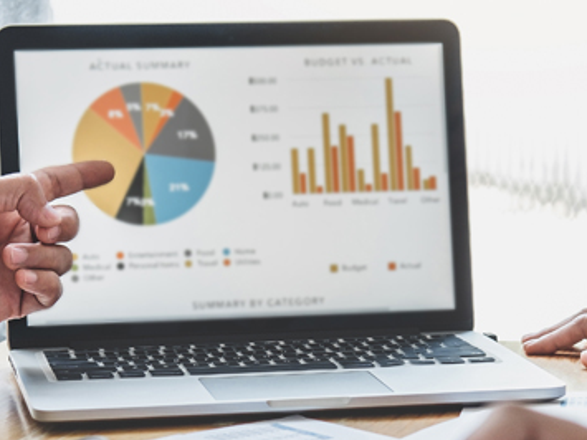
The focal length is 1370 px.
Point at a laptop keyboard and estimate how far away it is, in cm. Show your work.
Location: (263, 358)
Edges: (52, 364), (491, 358)
Span in the image = √((491 − 52)² + (364 − 358)²) = 439 px
Real span ≈ 29.6 cm
Depth = focal length × real span / span in the image = 1370 × 29.6 / 439 = 92.4 cm
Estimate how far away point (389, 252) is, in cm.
98.9
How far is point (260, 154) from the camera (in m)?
0.988
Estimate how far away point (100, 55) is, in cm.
97.9
